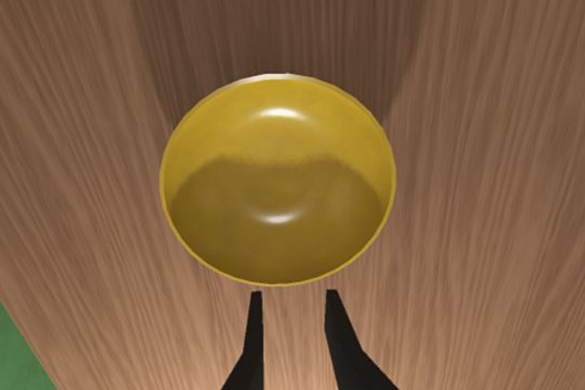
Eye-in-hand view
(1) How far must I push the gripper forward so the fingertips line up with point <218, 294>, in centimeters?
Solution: Approx. 18.1 centimeters
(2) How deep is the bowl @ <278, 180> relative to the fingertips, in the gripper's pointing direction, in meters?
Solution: Approx. 0.168 meters
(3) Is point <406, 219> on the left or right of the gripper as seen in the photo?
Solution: Right
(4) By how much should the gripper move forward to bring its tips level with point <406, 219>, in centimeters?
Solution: Approx. 17.3 centimeters
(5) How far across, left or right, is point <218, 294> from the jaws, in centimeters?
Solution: Left: 6.0 centimeters
